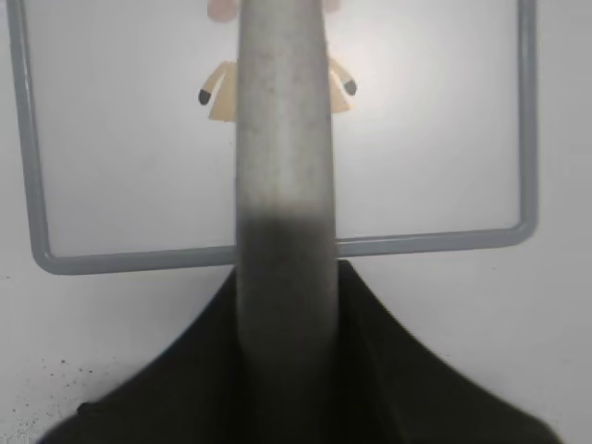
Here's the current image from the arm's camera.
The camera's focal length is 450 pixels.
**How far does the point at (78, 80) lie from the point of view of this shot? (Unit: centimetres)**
20 centimetres

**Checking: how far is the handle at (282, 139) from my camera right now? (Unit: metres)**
0.09 metres

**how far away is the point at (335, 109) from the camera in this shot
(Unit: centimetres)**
20 centimetres

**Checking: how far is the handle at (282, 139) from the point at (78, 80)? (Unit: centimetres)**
15 centimetres

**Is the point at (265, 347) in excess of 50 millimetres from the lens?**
Yes

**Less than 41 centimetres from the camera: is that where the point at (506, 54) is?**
Yes

